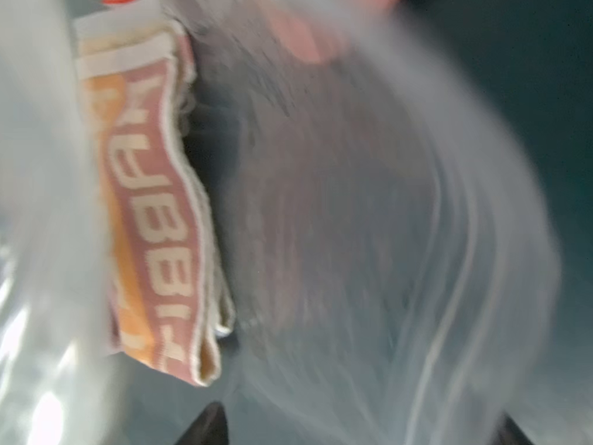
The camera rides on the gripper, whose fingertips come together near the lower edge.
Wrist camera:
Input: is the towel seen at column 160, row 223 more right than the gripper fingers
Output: No.
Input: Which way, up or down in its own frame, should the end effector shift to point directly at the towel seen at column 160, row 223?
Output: Down.
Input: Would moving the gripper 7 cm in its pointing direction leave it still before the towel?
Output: Yes.
